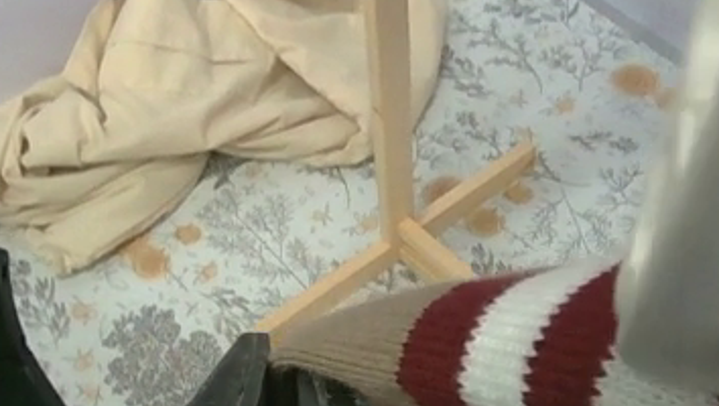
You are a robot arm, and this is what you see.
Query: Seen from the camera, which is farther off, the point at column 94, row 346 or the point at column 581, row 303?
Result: the point at column 94, row 346
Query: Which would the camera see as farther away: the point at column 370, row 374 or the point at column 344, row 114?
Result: the point at column 344, row 114
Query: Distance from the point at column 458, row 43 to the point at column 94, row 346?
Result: 16.8 inches
